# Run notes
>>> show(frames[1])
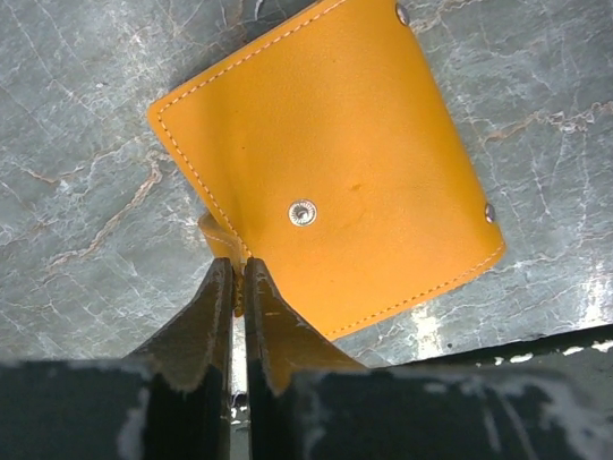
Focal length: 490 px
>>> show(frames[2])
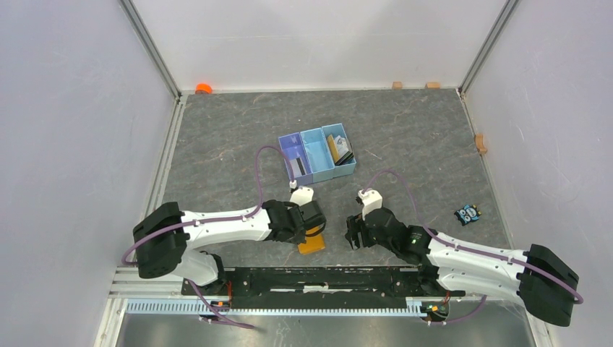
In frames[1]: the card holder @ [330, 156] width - 75 mm
